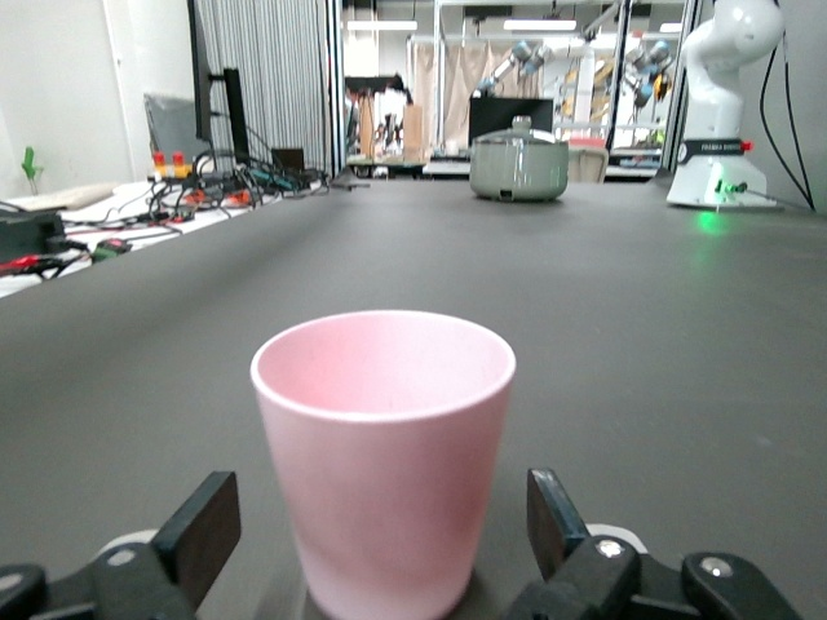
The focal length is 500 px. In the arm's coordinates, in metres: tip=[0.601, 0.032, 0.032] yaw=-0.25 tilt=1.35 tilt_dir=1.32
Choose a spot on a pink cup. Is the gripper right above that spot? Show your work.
Pink cup: pixel (383, 403)
Going straight down, the gripper lands at: (388, 566)
Gap right in the image ≈ -0.002 m
Gap up in the image ≈ 0.023 m
Image right, in the arm's axes = (cos(yaw), sin(yaw)) = (cos(-0.25), sin(-0.25)) = (0.969, -0.247)
Image up, in the arm's axes = (-sin(yaw), cos(yaw)) = (0.247, 0.969)
Move = gap right × image right + gap up × image up = -0.002 × (0.969, -0.247) + 0.023 × (0.247, 0.969) = (0.004, 0.023) m
Goal = tip + move = (0.601, 0.032) + (0.004, 0.023) = (0.605, 0.055) m
Length of the move = √(0.004² + 0.023²) = 0.023 m
Lined up (within 0.02 m)? 0.023 ≥ 0.02, so no
